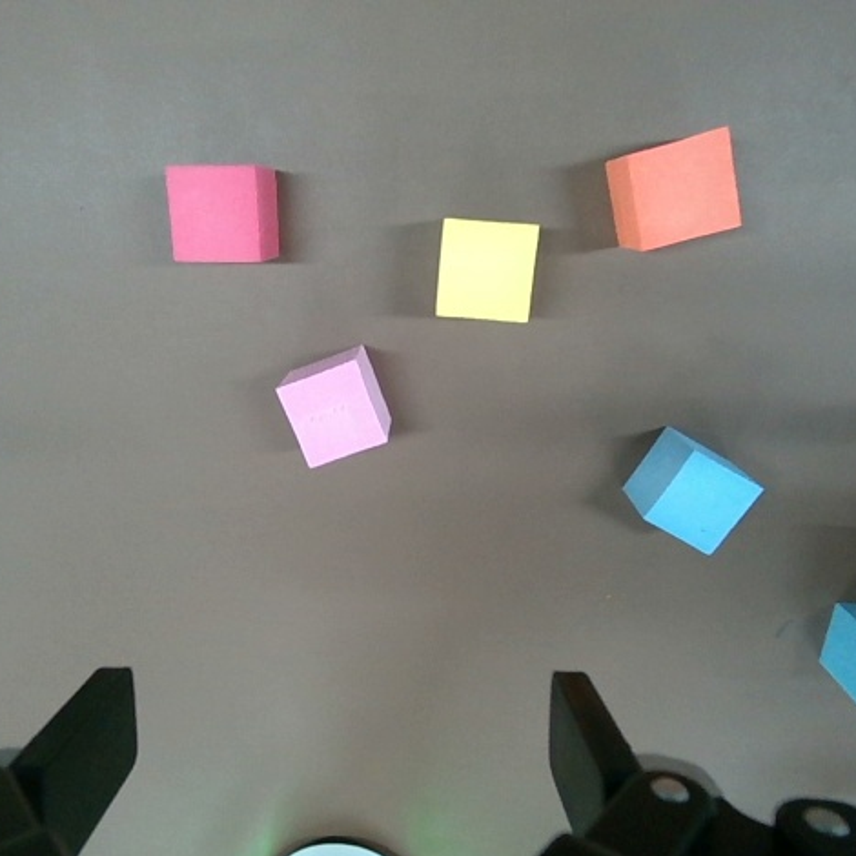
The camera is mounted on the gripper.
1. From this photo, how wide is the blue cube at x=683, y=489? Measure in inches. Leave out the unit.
3.1
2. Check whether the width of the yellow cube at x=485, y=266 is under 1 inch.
No.
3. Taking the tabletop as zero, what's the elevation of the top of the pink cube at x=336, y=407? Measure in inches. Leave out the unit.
2.4
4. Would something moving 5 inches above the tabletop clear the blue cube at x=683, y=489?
Yes.
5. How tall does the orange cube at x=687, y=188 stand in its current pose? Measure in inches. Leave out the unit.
2.4
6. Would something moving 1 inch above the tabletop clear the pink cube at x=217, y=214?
No.
